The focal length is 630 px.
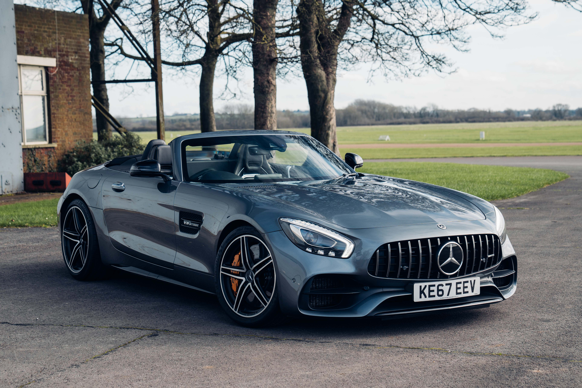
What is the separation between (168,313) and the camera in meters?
4.89

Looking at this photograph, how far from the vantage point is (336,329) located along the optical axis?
436 centimetres

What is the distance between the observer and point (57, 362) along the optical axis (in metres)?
3.75

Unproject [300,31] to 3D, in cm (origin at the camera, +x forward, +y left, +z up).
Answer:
(1859, -28, 480)

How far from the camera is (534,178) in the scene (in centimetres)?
1733

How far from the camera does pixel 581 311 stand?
15.5 feet

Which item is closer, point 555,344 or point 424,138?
point 555,344

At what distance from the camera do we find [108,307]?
5.12m

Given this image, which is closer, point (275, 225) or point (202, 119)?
point (275, 225)

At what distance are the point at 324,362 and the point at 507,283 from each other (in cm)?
175

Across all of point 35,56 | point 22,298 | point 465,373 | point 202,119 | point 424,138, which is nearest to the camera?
point 465,373

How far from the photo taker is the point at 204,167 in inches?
213

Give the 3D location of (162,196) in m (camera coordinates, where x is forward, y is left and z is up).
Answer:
(5.21, 1.06, -0.02)

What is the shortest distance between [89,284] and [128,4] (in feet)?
68.2

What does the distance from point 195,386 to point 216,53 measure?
73.4 ft

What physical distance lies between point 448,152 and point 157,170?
3551 cm

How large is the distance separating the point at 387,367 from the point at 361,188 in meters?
1.78

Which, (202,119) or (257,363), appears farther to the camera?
(202,119)

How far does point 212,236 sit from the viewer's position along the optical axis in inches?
183

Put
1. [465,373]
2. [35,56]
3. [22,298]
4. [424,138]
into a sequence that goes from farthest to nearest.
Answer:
[424,138] > [35,56] > [22,298] > [465,373]

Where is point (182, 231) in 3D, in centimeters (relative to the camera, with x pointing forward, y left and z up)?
(495, 86, -30)

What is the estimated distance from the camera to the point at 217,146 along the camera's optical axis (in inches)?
223

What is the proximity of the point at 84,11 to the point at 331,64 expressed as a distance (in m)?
13.5
